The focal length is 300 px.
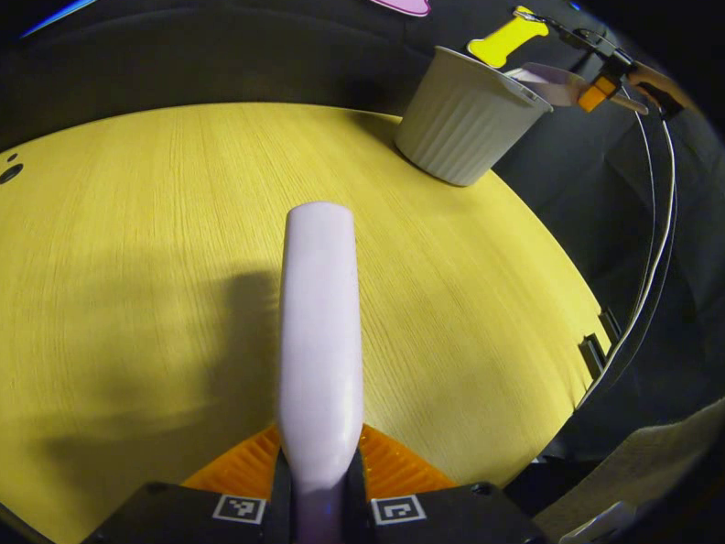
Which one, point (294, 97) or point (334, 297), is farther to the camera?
point (294, 97)

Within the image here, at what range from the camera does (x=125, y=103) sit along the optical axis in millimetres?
281

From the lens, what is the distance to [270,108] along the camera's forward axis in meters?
0.413

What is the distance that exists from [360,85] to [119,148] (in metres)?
0.418

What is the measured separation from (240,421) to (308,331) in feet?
0.376

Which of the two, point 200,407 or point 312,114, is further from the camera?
point 312,114

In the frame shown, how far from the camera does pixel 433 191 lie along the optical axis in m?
0.423

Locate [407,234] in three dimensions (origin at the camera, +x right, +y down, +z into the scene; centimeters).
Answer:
(5.4, -4.9, 33.8)

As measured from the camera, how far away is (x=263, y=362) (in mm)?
195

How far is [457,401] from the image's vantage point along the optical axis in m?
0.241

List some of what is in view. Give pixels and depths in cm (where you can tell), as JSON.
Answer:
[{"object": "bin", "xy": [468, 121], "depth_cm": 35.6}, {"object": "yellow wooden table", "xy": [96, 277], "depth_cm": 16.3}, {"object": "dustpan", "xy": [550, 84]}]

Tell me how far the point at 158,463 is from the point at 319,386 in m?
0.150

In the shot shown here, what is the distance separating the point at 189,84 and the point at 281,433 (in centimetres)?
53.5

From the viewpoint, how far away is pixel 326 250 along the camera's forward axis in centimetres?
14.1

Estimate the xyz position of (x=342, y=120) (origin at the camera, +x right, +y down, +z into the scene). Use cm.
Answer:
(-2.4, -30.8, 45.9)

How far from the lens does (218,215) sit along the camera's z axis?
25.3 centimetres

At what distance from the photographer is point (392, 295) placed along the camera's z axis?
10.93 inches

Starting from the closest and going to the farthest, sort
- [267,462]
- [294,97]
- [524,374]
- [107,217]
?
[267,462]
[107,217]
[524,374]
[294,97]
